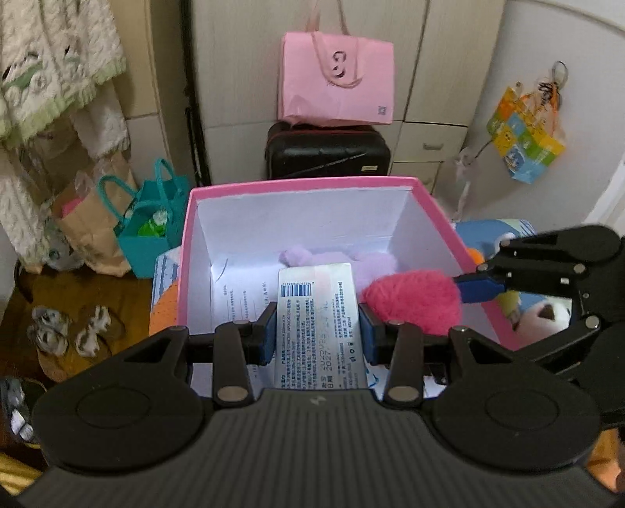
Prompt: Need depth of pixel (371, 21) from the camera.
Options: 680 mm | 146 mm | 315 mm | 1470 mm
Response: 680 mm

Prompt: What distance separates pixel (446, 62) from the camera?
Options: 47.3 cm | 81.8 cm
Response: 81.8 cm

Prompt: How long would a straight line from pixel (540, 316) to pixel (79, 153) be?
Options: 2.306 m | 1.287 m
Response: 1.287 m

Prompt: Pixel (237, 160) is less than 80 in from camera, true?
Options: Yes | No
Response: Yes

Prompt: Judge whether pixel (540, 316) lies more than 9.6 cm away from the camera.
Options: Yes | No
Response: Yes

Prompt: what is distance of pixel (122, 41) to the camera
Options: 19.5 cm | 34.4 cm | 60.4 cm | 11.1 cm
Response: 60.4 cm

